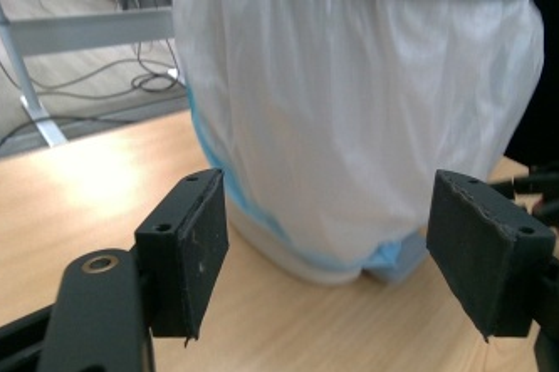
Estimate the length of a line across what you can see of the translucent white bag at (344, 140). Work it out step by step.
True size ≈ 22.3 cm
Edge pixels: (200, 140), (507, 140)
Size in pixels = 507 − 200 = 307 px
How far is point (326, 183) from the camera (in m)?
0.22
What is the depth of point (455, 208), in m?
0.10
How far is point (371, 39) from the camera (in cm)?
17.7
